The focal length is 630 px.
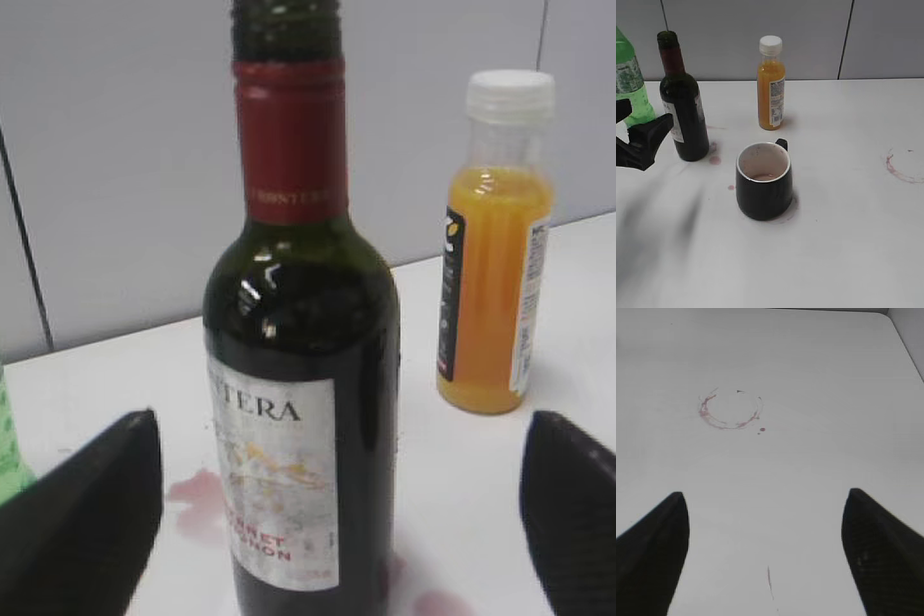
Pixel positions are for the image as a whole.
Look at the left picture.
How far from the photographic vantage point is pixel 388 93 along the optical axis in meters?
0.463

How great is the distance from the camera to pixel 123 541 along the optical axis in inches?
4.07

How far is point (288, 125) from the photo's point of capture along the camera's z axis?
0.169 meters

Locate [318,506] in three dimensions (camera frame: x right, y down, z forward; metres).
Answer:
(0.004, 0.066, 0.212)

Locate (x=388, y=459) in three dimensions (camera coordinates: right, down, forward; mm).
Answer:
(28, 53, 222)

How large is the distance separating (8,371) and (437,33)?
386mm

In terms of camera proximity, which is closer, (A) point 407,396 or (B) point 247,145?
(B) point 247,145

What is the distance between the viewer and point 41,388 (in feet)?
1.378

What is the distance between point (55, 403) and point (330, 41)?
318 millimetres

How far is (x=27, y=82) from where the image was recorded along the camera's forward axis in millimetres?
373

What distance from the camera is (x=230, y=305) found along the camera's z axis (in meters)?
0.193

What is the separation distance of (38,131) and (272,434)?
11.20 inches

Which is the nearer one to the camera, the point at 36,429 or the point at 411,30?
the point at 36,429

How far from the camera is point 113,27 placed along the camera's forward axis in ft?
1.237

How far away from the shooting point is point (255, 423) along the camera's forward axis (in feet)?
0.661

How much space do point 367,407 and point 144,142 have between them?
0.293 meters

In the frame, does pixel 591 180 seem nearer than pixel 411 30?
No
